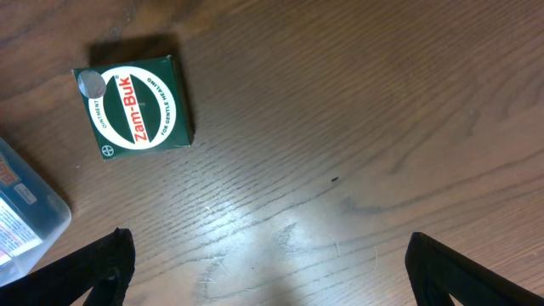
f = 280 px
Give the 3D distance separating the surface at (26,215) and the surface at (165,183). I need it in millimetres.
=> 96 mm
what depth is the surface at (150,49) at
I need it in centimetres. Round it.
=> 19 cm
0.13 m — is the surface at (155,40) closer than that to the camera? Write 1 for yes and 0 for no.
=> 0
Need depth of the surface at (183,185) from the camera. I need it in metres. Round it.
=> 0.23 m
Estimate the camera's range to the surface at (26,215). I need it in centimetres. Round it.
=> 20 cm
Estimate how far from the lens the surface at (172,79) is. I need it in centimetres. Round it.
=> 18 cm
